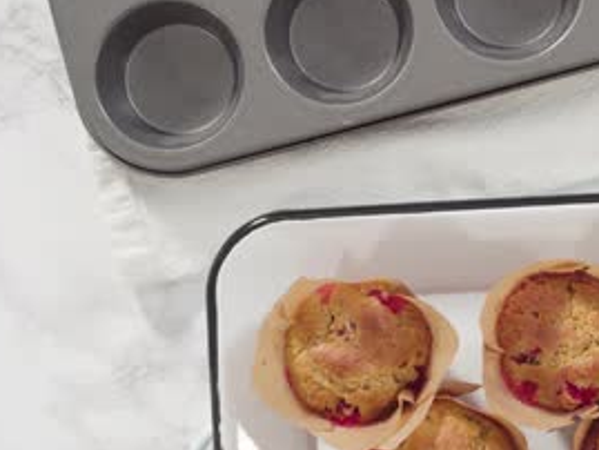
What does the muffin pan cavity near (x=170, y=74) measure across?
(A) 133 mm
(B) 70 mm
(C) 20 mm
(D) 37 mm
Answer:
B
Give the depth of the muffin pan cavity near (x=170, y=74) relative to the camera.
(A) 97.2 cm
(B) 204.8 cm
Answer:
A
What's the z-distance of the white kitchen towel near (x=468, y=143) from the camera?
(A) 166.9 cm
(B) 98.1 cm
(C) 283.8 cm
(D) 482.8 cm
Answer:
B
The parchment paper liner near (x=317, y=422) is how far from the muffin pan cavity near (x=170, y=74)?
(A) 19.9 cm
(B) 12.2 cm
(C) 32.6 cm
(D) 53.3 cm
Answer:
A
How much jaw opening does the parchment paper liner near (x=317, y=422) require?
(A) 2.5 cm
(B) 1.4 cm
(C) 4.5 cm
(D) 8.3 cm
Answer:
D
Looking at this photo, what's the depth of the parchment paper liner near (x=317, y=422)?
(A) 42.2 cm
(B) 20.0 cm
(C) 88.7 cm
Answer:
C
